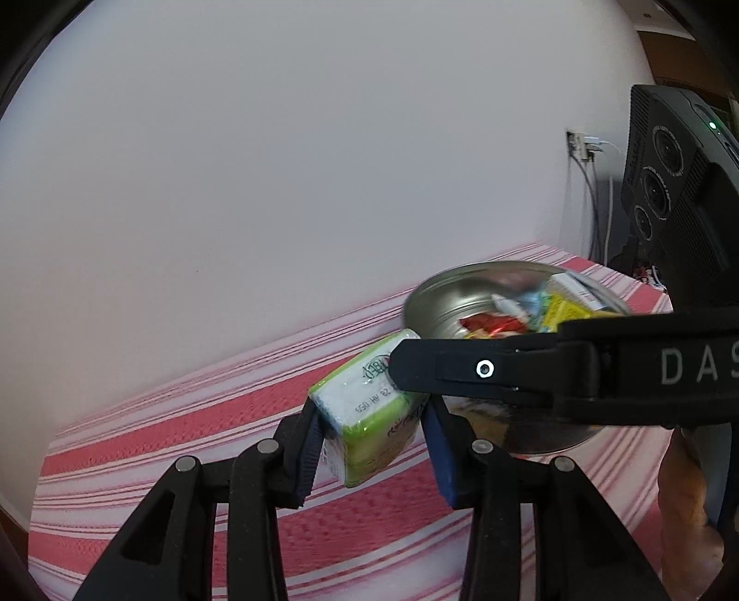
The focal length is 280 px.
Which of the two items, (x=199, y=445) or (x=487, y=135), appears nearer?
(x=199, y=445)

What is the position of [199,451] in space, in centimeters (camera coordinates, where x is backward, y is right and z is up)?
(-23.4, -18.0, -14.4)

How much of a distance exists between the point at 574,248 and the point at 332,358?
2.758 feet

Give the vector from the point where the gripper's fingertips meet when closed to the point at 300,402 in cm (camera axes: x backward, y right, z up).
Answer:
(-15.7, -7.5, -6.0)

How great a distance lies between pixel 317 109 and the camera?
0.297m

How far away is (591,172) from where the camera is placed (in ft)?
2.147

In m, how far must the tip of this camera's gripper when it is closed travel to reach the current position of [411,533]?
0.123

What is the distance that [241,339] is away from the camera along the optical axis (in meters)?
0.383

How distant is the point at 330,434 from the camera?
10.5 centimetres

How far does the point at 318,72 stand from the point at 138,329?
1.375 ft

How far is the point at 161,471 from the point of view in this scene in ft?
0.680

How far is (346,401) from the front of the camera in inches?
4.02

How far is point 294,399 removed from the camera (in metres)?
0.294

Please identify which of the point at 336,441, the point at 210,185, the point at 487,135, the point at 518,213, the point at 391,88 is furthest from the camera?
the point at 518,213

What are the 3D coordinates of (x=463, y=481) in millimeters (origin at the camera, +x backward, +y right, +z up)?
(-68, 26, -48)

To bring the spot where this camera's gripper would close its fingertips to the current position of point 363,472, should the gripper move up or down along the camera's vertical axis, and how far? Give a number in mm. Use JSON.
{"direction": "down", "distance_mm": 41}

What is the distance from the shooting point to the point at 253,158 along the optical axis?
291 mm

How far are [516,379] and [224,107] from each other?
0.382 metres

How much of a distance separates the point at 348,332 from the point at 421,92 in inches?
15.29

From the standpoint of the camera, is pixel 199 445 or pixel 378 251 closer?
pixel 199 445

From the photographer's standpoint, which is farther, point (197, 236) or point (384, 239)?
point (384, 239)

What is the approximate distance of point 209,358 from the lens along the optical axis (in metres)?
0.369

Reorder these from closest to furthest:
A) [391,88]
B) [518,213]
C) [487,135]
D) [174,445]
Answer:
[174,445] → [391,88] → [487,135] → [518,213]

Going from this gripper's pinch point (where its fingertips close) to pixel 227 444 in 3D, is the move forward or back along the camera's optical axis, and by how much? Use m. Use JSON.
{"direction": "forward", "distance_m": 0.112}

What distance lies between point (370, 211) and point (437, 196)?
127 millimetres

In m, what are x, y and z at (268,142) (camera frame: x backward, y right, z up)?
(-0.290, -0.127, 0.210)

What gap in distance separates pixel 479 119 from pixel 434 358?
0.520 meters
